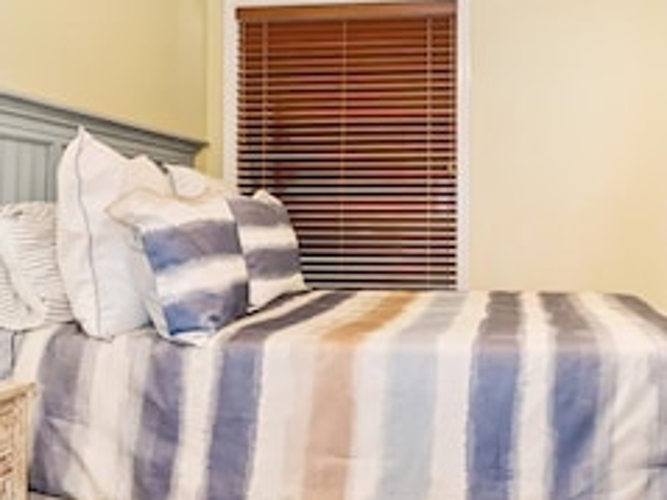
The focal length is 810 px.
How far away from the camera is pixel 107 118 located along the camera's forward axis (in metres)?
2.92

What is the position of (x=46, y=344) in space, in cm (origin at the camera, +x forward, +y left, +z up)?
(211, 71, -23)

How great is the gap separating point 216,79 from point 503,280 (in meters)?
1.69

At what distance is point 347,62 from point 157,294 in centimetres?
210

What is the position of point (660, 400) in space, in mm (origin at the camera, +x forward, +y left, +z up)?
(1777, -740, -337)

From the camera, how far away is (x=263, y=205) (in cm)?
297

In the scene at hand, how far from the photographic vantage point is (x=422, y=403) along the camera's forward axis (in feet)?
6.21

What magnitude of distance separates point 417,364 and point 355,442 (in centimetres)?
23

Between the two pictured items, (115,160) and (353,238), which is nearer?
(115,160)

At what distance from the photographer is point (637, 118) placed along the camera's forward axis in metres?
3.53

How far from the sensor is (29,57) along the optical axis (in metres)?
2.59

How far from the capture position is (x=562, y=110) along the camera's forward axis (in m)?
3.61

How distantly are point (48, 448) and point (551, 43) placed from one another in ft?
8.84

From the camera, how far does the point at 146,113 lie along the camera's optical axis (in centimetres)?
342

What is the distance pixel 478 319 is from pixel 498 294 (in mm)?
658

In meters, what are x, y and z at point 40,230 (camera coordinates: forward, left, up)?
(2.24, 0.77, 0.06)

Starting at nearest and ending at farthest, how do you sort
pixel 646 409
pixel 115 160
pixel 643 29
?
pixel 646 409 < pixel 115 160 < pixel 643 29

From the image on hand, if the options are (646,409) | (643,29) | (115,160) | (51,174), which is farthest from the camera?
(643,29)

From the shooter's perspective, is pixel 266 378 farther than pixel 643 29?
No

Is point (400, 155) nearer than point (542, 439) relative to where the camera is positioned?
No

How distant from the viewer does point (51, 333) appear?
2.14 metres

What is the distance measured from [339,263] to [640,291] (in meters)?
1.40

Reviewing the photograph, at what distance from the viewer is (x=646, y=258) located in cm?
355
